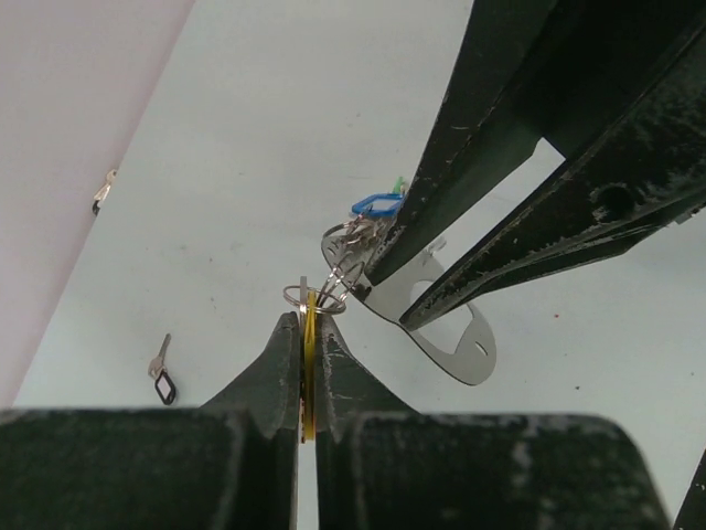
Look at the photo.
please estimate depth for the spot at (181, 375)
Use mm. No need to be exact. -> 509
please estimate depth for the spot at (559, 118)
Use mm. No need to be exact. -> 150
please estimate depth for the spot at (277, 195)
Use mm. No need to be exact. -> 511
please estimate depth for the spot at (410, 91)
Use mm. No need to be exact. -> 468
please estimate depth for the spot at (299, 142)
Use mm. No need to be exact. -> 516
